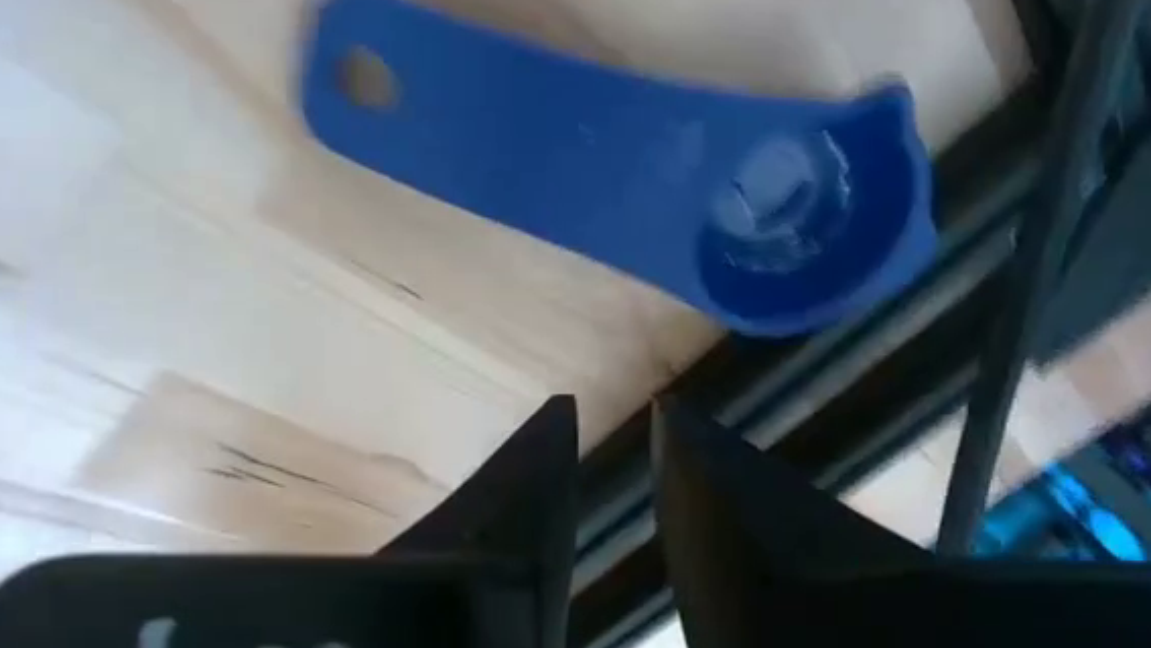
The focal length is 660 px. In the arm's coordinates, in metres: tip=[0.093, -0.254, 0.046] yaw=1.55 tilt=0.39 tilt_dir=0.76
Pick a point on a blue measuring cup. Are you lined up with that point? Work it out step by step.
Blue measuring cup: pixel (605, 137)
Where the gripper would land: (530, 256)
Error right in the picture ~ 0.009 m
Error up in the picture ~ 0.034 m
Picture right, in the arm's axes = (cos(yaw), sin(yaw)) = (cos(1.55), sin(1.55)) = (0.021, 1.000)
Picture up, in the arm's axes = (-sin(yaw), cos(yaw)) = (-1.000, 0.021)
Move = error right * picture right + error up * picture up = 0.009 * (0.021, 1.000) + 0.034 * (-1.000, 0.021) = (-0.034, 0.010) m
Target = tip + move = (0.093, -0.254) + (-0.034, 0.010) = (0.059, -0.244) m
Distance to move = sqrt((-0.034)**2 + 0.010**2) = 0.035 m
Lined up (within 0.02 m)? 0.035 >= 0.02, so no
